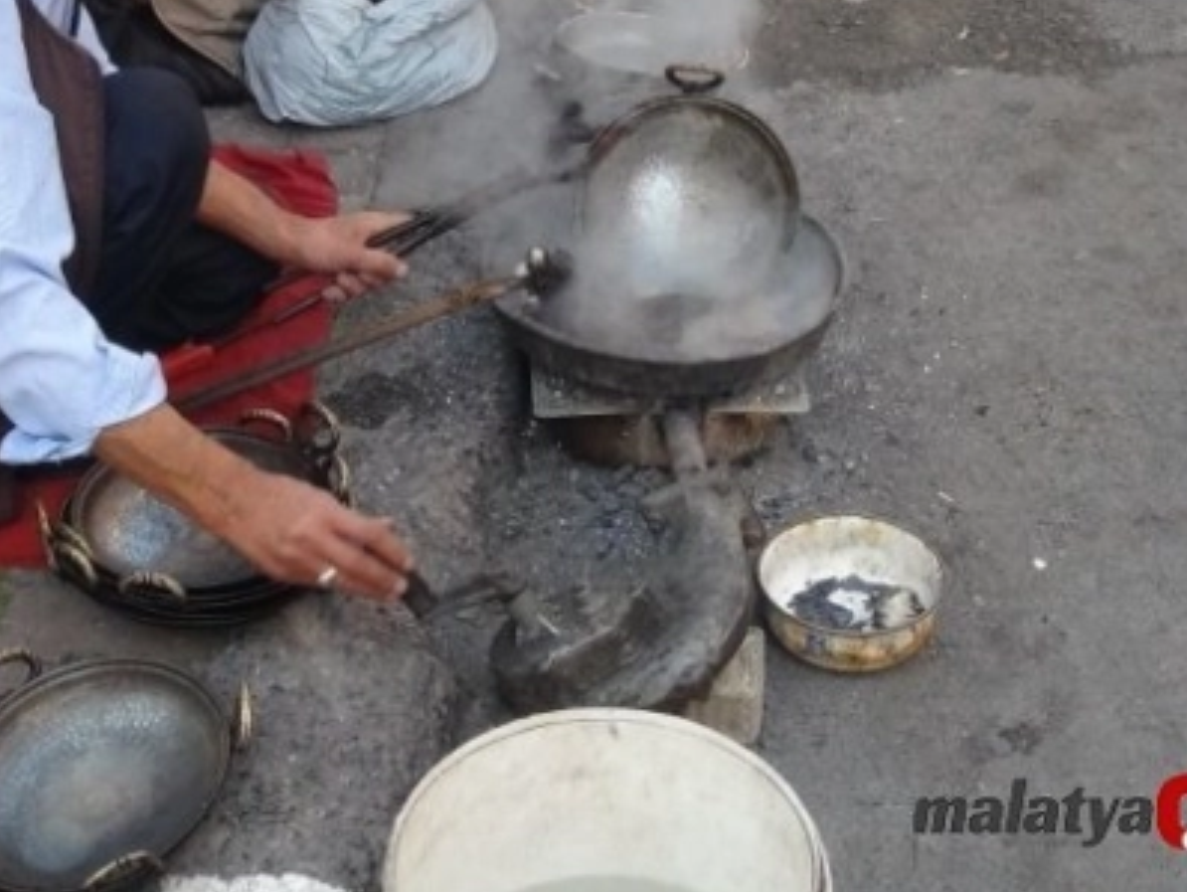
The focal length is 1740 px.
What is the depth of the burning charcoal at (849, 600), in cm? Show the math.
Opposite edges: (788, 601), (925, 607)
Real size ≈ 27.7 cm
Size in pixels = √((925 - 788)² + (607 - 601)²) = 137 px
Depth = focal length · real size / size in pixels = 1740 · 27.7 / 137 = 351.8 cm
